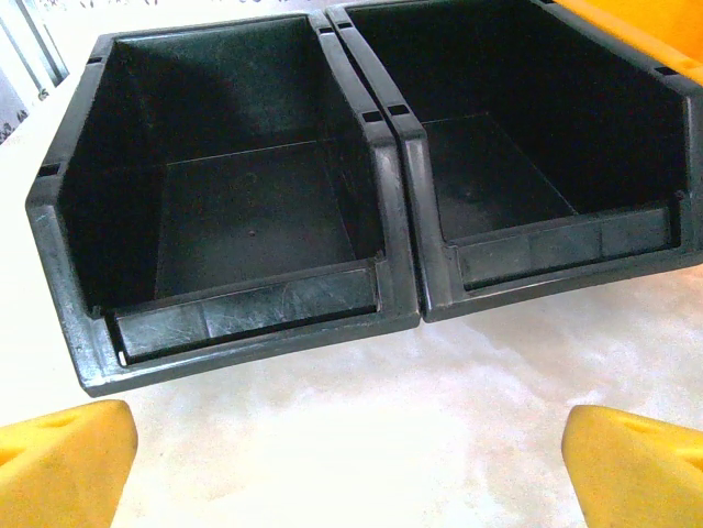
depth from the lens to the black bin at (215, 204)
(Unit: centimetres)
24.9 cm
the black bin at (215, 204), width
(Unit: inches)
4.7 in
